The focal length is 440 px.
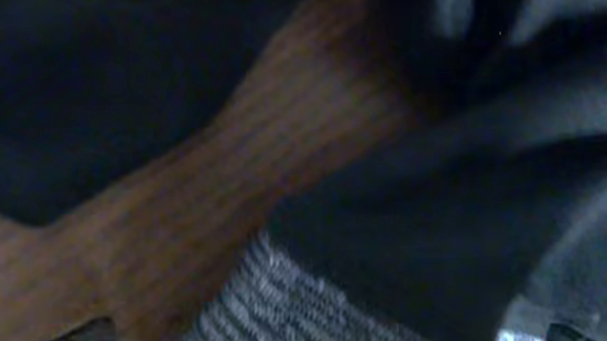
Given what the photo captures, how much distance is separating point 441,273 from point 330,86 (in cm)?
5.3

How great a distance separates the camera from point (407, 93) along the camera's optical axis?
0.116 m

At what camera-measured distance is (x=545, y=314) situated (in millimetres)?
99

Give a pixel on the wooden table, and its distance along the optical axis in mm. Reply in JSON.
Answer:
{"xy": [170, 212], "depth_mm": 102}

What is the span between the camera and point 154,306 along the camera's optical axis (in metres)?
0.101

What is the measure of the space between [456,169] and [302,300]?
4.4 centimetres

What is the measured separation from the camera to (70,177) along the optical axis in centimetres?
9.5

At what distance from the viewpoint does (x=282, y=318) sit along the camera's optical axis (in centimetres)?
8.4

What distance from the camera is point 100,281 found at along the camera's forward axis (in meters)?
0.098

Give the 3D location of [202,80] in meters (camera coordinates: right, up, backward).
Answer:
(-0.022, 0.020, -0.101)

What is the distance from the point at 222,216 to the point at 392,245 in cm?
4.1

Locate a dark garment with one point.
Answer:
(483,212)

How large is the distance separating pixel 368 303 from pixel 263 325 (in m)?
0.021

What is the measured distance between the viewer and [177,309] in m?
0.102

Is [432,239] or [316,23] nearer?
[432,239]

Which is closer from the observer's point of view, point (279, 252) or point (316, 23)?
point (279, 252)

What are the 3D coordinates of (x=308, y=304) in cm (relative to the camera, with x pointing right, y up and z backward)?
(0.1, -2.6, -8.3)

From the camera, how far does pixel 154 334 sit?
101 millimetres
